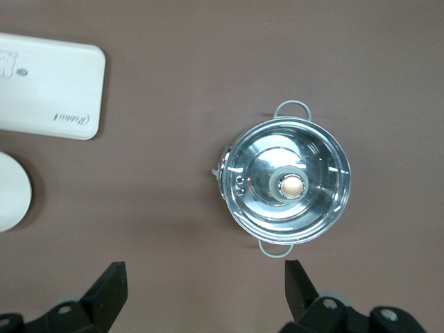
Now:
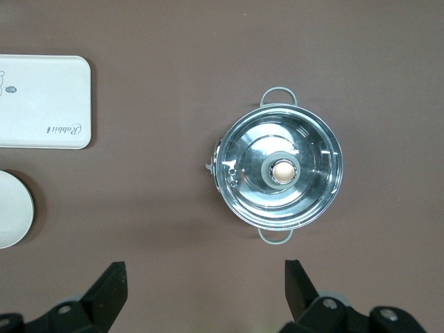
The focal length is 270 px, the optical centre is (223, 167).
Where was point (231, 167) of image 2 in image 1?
[238, 176]
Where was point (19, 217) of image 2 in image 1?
[16, 202]
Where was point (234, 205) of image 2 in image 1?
[237, 214]
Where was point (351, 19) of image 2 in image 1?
[371, 40]
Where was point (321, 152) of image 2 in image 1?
[328, 169]
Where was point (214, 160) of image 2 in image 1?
[222, 166]
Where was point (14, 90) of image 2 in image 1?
[25, 73]
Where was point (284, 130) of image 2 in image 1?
[294, 143]
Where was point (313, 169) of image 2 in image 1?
[319, 186]
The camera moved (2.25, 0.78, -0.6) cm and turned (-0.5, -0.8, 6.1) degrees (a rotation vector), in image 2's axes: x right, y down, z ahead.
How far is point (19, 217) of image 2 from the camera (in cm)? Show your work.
In image 1: (16, 202)
Lens distortion: small
Without the rotation = (16, 202) rotated by (0.5, 0.8, -6.1) degrees = (27, 221)
Disparity in x = 27 - 19 = 8 px, too small to triangulate
Depth by eye ~ 65.7 cm
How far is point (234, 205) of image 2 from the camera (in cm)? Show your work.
In image 1: (237, 214)
Lens distortion: small
Without the rotation = (237, 214) rotated by (0.5, 0.8, -6.1) degrees = (246, 210)
Disparity in x = 246 - 234 = 12 px
Pixels from centre = 246 - 223 = 23 px
Depth = (focal length * move right - pixels from centre * move ahead) / disparity = (270 * 2.25 - 23 * (-0.6)) / 12 = (607.5 - (-13.8)) / 12 = 621.3 / 12 = 51.8 cm
